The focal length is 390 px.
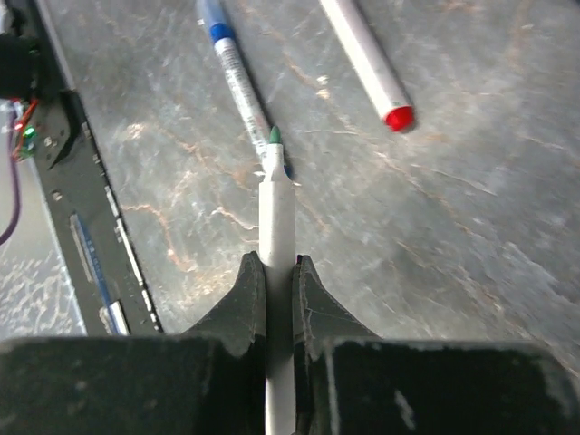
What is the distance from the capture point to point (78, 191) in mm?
370

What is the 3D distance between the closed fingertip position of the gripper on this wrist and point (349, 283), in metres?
0.06

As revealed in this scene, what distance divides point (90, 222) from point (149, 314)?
0.11 meters

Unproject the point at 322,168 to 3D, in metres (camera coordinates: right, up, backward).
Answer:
(0.017, 0.026, -0.205)

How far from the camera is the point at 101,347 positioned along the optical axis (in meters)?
0.03

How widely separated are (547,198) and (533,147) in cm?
2.0

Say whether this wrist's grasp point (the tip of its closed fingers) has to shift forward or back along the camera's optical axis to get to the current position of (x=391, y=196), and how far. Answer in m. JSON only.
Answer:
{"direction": "forward", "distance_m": 0.034}

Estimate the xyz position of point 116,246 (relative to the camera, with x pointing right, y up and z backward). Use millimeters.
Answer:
(-151, -25, -339)

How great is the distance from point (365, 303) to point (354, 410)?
0.17 metres

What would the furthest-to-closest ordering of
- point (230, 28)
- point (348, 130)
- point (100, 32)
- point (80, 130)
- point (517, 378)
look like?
1. point (80, 130)
2. point (100, 32)
3. point (230, 28)
4. point (348, 130)
5. point (517, 378)

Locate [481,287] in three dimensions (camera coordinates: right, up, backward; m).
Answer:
(0.080, -0.029, -0.162)

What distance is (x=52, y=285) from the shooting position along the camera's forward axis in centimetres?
42.1

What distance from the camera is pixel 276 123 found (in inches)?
8.72

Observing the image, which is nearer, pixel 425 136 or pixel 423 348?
pixel 423 348

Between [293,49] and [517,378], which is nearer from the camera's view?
[517,378]

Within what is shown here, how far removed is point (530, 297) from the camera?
5.98 inches

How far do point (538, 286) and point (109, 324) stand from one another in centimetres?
33.3

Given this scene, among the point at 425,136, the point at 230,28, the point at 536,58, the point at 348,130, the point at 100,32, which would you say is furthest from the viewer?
the point at 100,32

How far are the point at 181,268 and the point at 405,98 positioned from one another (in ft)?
0.64

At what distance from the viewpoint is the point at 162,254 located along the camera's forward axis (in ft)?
0.98

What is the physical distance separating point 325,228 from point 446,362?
0.570ft

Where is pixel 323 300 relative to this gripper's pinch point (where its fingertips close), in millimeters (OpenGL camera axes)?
(11, -3, 52)

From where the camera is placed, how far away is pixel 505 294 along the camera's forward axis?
0.16 meters

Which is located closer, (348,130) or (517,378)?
(517,378)

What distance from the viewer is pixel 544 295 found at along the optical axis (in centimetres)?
14.9

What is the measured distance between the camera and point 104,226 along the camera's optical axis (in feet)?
1.14

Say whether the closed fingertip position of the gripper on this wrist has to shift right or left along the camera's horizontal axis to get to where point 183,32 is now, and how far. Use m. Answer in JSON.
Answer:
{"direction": "left", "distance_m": 0.070}
